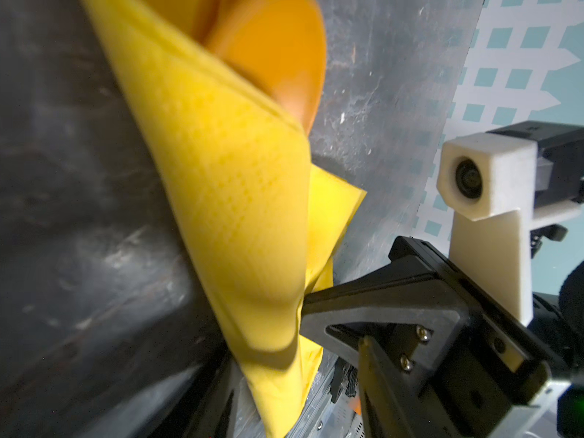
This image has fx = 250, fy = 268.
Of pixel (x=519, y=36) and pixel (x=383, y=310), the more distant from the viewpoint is pixel (x=519, y=36).
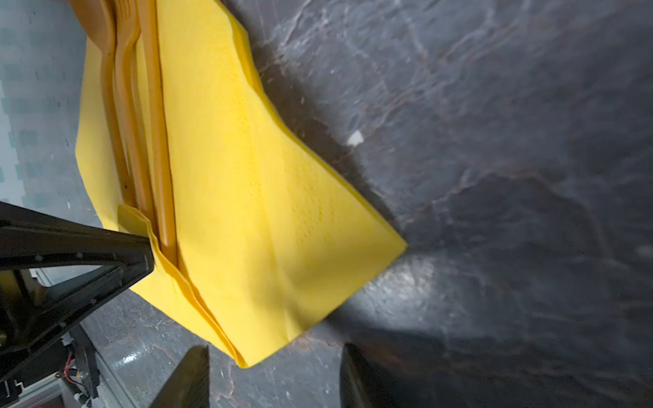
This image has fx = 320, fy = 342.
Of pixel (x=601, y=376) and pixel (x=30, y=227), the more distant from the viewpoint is pixel (x=30, y=227).
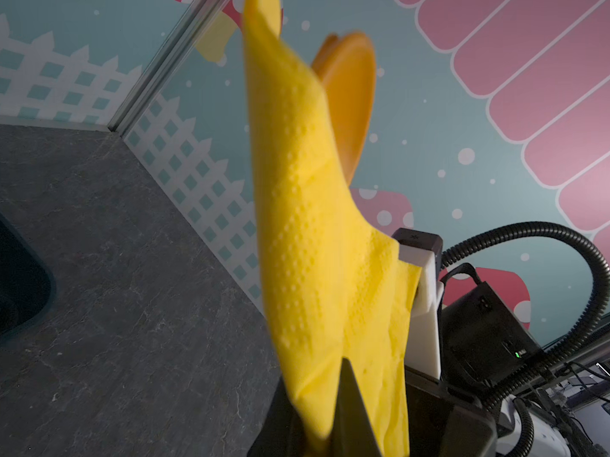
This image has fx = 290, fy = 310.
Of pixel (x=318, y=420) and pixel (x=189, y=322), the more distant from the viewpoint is pixel (x=189, y=322).
